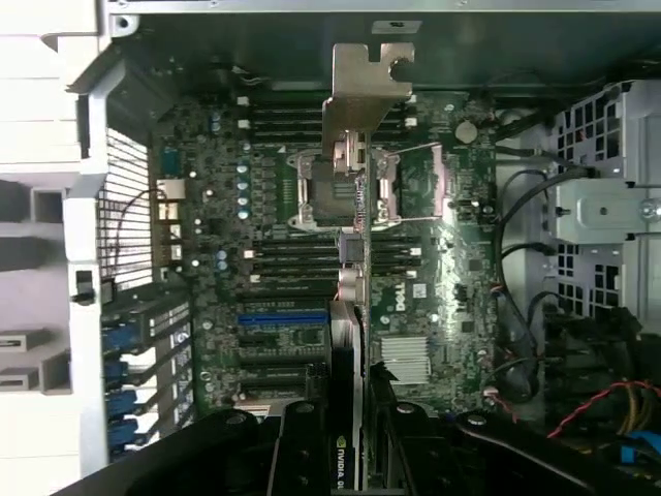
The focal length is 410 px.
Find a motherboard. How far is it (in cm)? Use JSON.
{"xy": [266, 209], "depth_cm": 36.8}
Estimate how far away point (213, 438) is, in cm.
9.1
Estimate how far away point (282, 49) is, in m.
0.284
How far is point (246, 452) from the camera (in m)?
0.095
